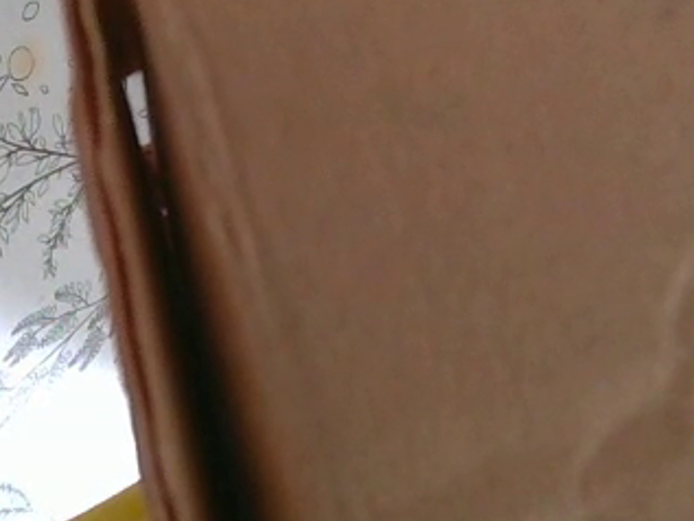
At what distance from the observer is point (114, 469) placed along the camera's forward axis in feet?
0.99

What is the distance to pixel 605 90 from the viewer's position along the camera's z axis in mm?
67

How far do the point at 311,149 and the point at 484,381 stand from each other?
0.02m

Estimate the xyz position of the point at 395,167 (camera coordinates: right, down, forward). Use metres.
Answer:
(0.003, -0.007, 0.062)

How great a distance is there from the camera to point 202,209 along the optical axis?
0.196 feet

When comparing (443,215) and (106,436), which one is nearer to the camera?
(443,215)

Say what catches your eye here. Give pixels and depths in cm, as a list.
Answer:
- cardboard (509, 285): 6.3 cm

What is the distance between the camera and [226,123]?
0.198 feet

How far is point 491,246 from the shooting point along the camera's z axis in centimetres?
6.3

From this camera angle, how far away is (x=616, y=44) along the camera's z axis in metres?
0.07

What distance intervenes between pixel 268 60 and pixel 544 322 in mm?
27

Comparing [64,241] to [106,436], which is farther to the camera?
[106,436]

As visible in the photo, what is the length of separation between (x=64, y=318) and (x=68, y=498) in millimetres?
66

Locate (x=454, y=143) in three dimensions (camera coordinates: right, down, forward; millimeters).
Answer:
(8, -9, 63)

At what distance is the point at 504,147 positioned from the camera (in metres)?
0.06

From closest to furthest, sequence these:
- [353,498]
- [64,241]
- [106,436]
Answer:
[353,498]
[64,241]
[106,436]

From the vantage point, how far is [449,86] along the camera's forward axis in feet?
0.21

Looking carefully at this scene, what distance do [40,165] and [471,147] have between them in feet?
0.62
